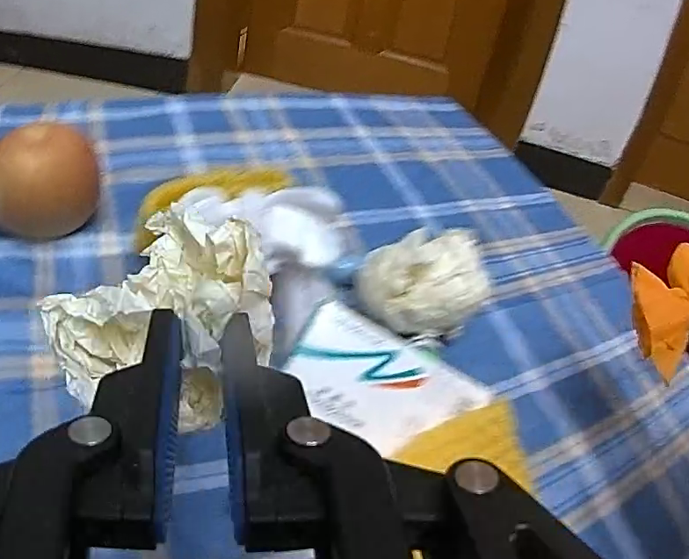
Q: What's the camera depth reading for the point at 213,71?
(A) 141cm
(B) 302cm
A: A
Q: How far away does the point at 272,68 sit from the point where this was shot?
(A) 65cm
(B) 102cm
(C) 161cm
(D) 255cm
A: C
Q: Could you estimate how far the point at 623,469 is from the camera?
(A) 50cm
(B) 14cm
(C) 26cm
(D) 94cm
A: C
Q: How far off is the point at 90,154 from whoever took this picture?
(A) 37cm
(B) 27cm
(C) 19cm
A: B
